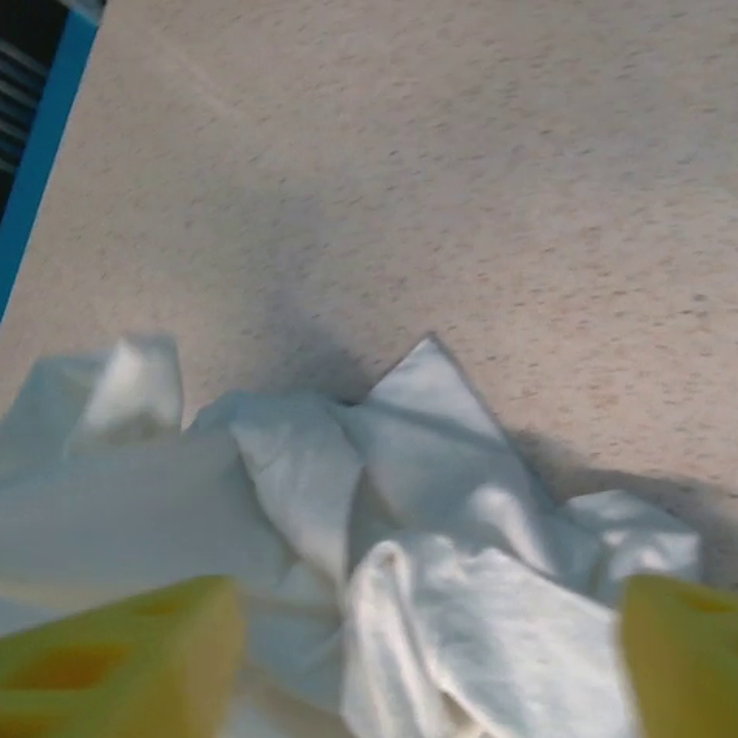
How far forward, along the gripper's axis, is the white cloth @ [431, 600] from the tips of the jaws? Report lengths in m. Leave out the unit.
0.118
Tell me if the tool tip is pointed at the white cloth with no more than 0.05 metres of miss. Answer yes or no.
no
